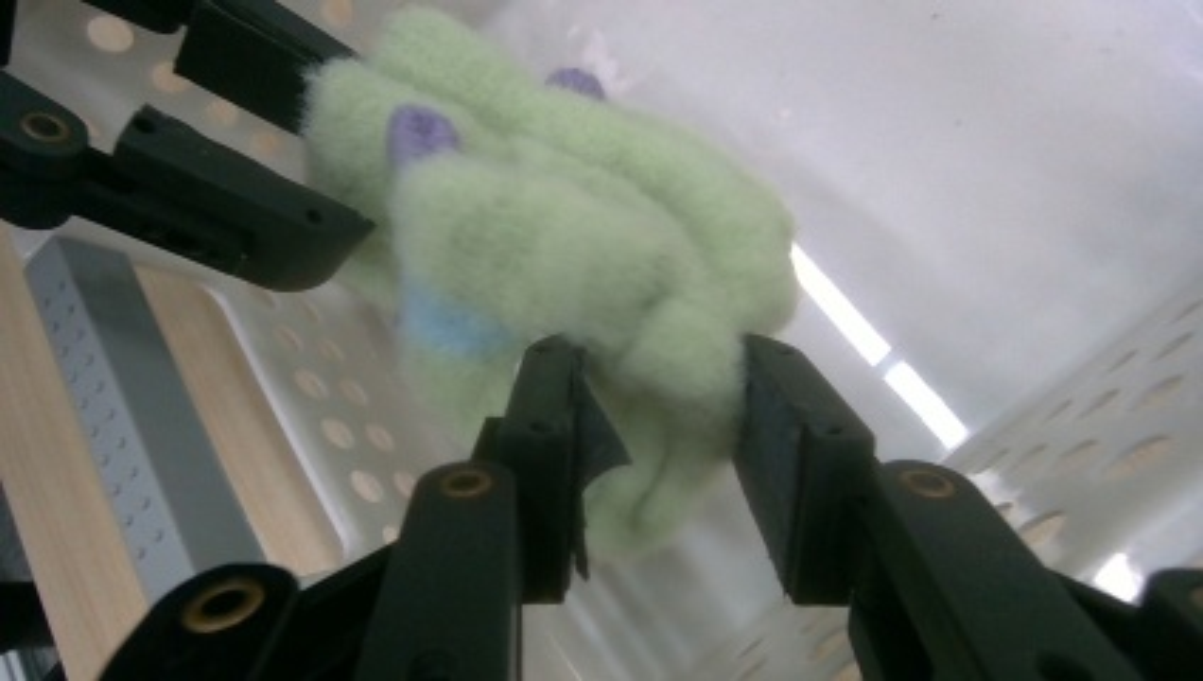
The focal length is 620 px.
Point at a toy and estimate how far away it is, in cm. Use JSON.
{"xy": [568, 268], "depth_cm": 9.5}
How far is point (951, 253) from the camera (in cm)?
15.2
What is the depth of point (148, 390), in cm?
11.0
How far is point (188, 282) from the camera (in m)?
0.214
